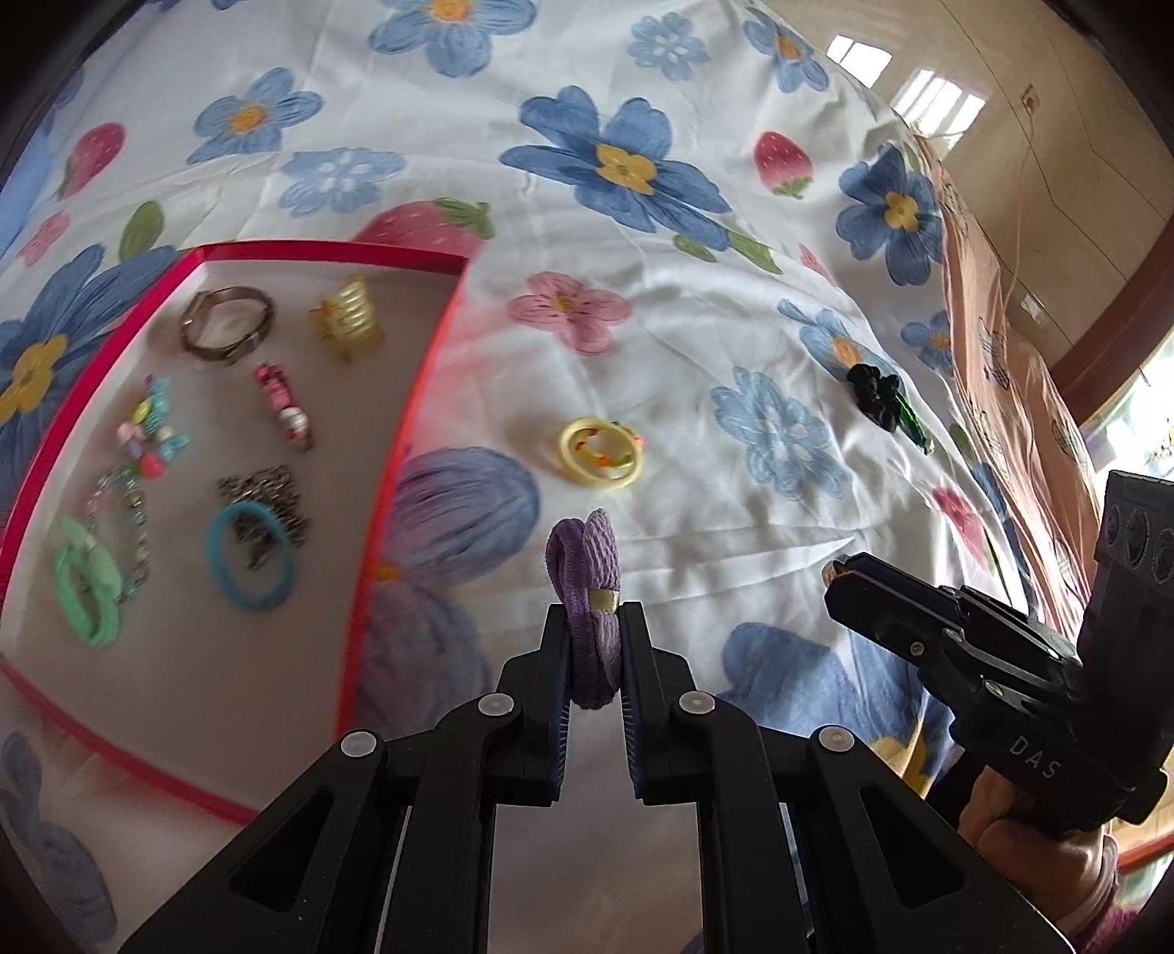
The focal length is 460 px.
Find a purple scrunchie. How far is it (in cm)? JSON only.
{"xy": [580, 551], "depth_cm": 11.6}
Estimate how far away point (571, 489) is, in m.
0.20
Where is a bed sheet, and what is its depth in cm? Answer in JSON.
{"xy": [695, 223], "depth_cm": 42.1}
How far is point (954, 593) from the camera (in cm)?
14.2
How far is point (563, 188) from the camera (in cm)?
35.9
